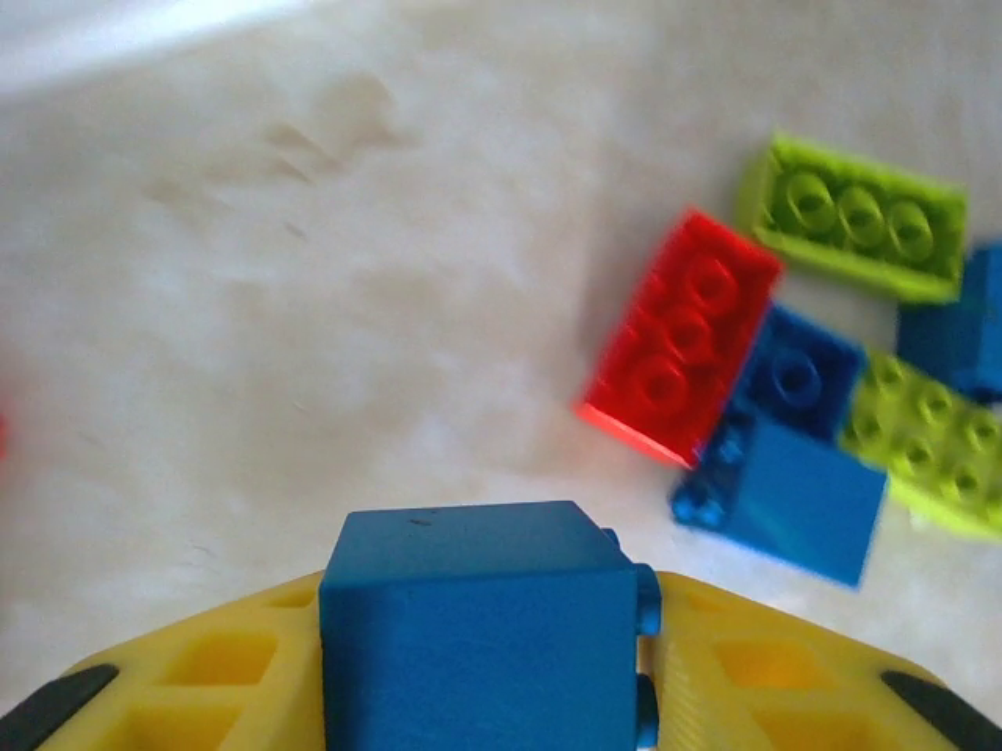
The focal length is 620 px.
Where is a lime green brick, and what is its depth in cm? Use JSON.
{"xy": [874, 226], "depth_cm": 17.8}
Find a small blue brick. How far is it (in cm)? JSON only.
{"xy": [771, 488], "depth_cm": 15.3}
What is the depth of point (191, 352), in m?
0.170
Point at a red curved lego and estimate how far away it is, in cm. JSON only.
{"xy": [659, 391], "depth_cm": 16.4}
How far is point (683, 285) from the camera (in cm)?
17.0
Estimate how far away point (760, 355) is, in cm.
16.9
